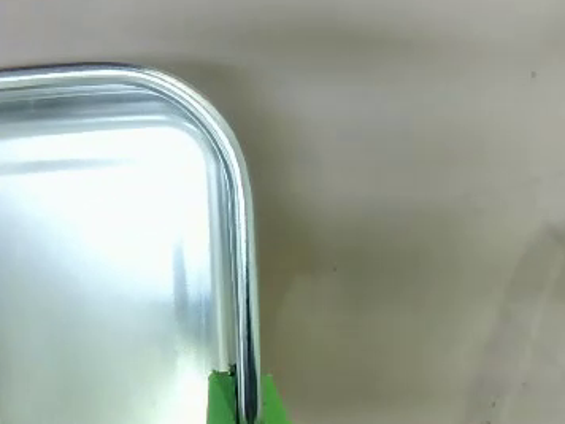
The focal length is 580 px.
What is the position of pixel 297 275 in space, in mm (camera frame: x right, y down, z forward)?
(5, 19, 174)

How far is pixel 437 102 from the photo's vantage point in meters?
0.160

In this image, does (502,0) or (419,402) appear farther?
(419,402)

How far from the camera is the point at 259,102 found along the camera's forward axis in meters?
0.163

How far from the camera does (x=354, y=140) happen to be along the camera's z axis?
0.164 meters

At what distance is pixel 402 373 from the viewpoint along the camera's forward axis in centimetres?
17.8

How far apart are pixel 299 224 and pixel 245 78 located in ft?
0.148

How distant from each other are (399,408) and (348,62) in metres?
0.110

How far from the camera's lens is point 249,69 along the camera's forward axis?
6.36 inches

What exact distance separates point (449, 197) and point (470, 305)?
3.4 cm

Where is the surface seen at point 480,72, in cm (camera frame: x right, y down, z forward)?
(5.7, -4.0, 15.7)

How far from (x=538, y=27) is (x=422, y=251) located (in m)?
0.075

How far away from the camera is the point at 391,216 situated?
0.550ft

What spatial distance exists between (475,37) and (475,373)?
10.3cm

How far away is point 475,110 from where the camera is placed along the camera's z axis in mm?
159

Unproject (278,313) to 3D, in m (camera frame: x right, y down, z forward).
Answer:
(-0.001, 0.031, 0.177)

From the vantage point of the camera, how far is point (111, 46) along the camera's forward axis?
162 millimetres

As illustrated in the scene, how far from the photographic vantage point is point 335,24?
157 millimetres

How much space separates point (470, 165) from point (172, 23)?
95 mm

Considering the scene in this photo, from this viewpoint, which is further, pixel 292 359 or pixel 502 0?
pixel 292 359
